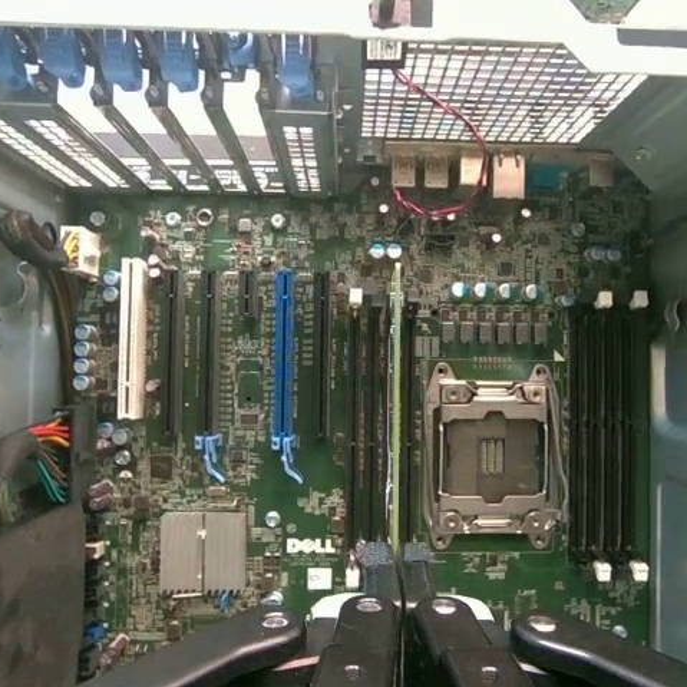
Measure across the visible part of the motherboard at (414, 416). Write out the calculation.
Real size ≈ 30.3 cm
Edge pixels: (100, 430), (646, 406)
Size in pixels = sqrt((646 - 100)^2 + (430 - 406)^2) = 547 px
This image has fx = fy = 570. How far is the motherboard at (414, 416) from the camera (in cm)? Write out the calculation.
Distance = focal length * real size / size in pixels = 570 * 30.3 / 547 = 31.6 cm
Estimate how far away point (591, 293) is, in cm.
31.8
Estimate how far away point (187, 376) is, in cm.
31.1
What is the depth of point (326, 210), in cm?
31.8
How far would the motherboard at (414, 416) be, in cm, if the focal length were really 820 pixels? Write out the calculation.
Distance = focal length * real size / size in pixels = 820 * 30.3 / 547 = 45.4 cm
